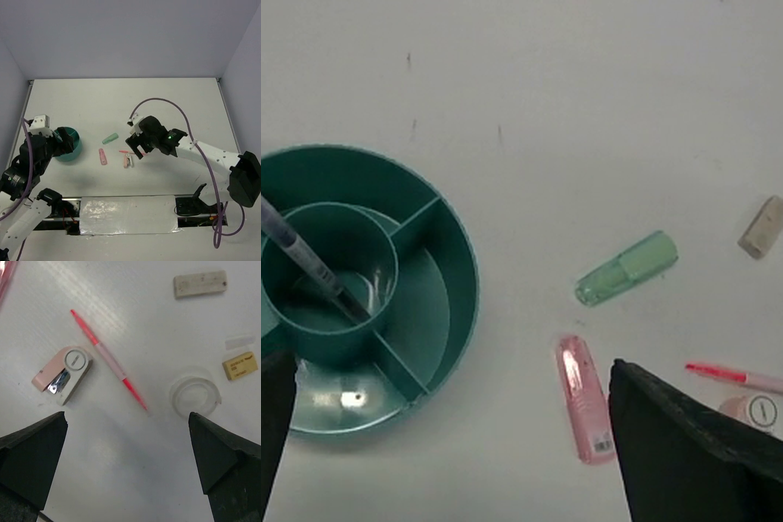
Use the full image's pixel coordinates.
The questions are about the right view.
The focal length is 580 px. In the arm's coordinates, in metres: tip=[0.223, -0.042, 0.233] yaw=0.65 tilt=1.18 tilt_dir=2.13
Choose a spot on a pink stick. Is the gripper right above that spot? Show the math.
Pink stick: pixel (586, 399)
Going straight down, the gripper lands at: (382, 431)
Error right in the image ≈ 0.131 m
Error up in the image ≈ 0.022 m
Image right, in the arm's axes = (cos(yaw), sin(yaw)) = (cos(0.65), sin(0.65)) = (0.796, 0.605)
Image up, in the arm's axes = (-sin(yaw), cos(yaw)) = (-0.605, 0.796)
Move = error right * image right + error up * image up = 0.131 * (0.796, 0.605) + 0.022 * (-0.605, 0.796) = (0.091, 0.097) m
Target = tip + move = (0.223, -0.042) + (0.091, 0.097) = (0.314, 0.055) m
Distance to move = sqrt(0.091^2 + 0.097^2) = 0.133 m
Lined up (within 0.02 m)? 0.133 >= 0.02, so no
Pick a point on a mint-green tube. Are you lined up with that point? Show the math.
Mint-green tube: pixel (627, 269)
Going straight down, the gripper lands at: (382, 431)
Error right in the image ≈ 0.166 m
Error up in the image ≈ 0.115 m
Image right, in the arm's axes = (cos(yaw), sin(yaw)) = (cos(0.65), sin(0.65)) = (0.796, 0.605)
Image up, in the arm's axes = (-sin(yaw), cos(yaw)) = (-0.605, 0.796)
Move = error right * image right + error up * image up = 0.166 * (0.796, 0.605) + 0.115 * (-0.605, 0.796) = (0.063, 0.192) m
Target = tip + move = (0.223, -0.042) + (0.063, 0.192) = (0.286, 0.150) m
Distance to move = sqrt(0.063^2 + 0.192^2) = 0.202 m
Lined up (within 0.02 m)? 0.202 >= 0.02, so no
